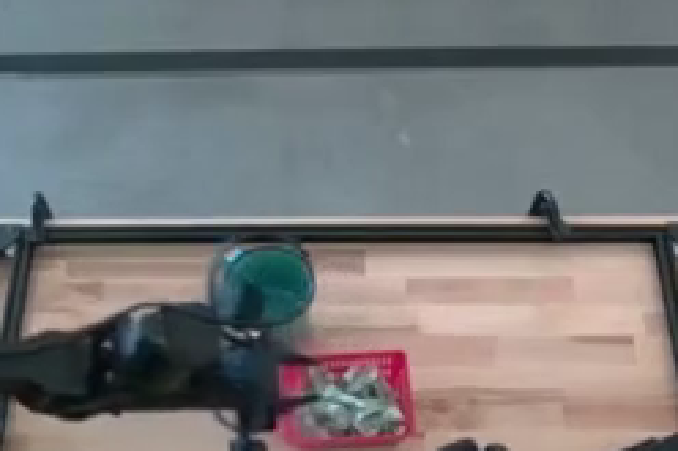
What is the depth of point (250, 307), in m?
0.843
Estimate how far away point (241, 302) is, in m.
0.846
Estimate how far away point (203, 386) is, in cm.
81.3
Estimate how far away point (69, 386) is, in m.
0.751
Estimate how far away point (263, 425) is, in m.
0.849
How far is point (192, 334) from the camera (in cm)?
74.0
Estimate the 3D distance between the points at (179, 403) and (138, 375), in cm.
6.3
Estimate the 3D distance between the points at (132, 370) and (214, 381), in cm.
8.7
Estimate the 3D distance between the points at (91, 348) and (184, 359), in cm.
10.5
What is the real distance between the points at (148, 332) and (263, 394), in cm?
12.1
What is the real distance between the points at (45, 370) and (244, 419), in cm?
20.1
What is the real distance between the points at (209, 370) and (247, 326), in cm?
7.2
